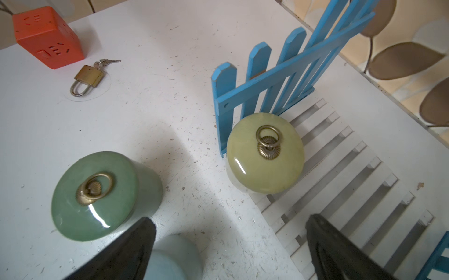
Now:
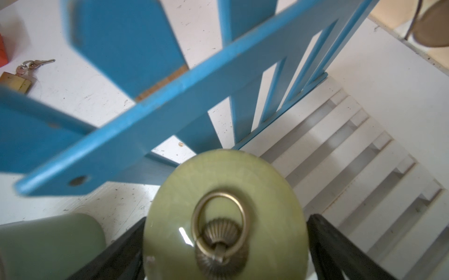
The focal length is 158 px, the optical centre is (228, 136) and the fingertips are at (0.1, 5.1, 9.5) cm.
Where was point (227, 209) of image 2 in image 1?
[270, 133]
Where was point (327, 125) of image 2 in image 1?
[312, 120]
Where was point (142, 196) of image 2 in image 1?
[188, 158]
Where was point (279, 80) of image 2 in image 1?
[288, 87]
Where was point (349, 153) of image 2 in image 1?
[326, 138]
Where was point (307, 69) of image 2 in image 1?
[303, 83]
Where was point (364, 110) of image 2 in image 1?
[336, 112]
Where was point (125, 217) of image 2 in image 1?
[176, 172]
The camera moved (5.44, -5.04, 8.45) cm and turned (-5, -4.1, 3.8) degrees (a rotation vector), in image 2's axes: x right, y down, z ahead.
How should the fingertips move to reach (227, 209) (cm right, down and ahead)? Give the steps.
In image 1: (270, 133)
Lens distortion: small
Corrected for the turn = (270, 133) rotated by (5, 4.1, -3.8) degrees = (282, 116)
Shift in y = 116 - 209 = -93 px
Pixels from centre = 116 - 136 = -20 px
Depth = (focal length × move down - pixels from centre × move ahead) / shift = (158 × (-5.04) - (-20) × 8.45) / (-93) = (-796.32 - (-169)) / (-93) = -627.32 / (-93) = 6.7 cm
Right of the camera ≈ 0.0 cm
Down from the camera ≈ 2.9 cm
Offset = (right, down, depth) - fingertips = (0.0, 2.9, 6.7) - (0.1, 5.1, 9.5) = (-0.1, -2.2, -2.8) cm
Between the fingers? no
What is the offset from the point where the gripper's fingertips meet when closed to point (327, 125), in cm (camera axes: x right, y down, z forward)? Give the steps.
In image 1: (312, 120)
Lens distortion: small
Corrected for the turn = (312, 120) rotated by (5, 4.1, -3.8) degrees = (327, 99)
Shift in y = 99 - 125 = -26 px
Pixels from centre = 99 - 136 = -37 px
Depth = (focal length × move down - pixels from centre × move ahead) / shift = (158 × (-5.04) - (-37) × 8.45) / (-26) = (-796.32 - (-312.65)) / (-26) = -483.67 / (-26) = 18.6 cm
Right of the camera = (x - centre x) × depth / focal length = (327 - 228) × 18.6 / 158 = 11.7 cm
Down from the camera = (y - centre y) × depth / focal length = (125 - 136) × 18.6 / 158 = -1.3 cm
Offset = (right, down, depth) - fingertips = (11.7, -1.3, 18.6) - (0.1, 5.1, 9.5) = (11.6, -6.4, 9.1) cm
Between the fingers? no
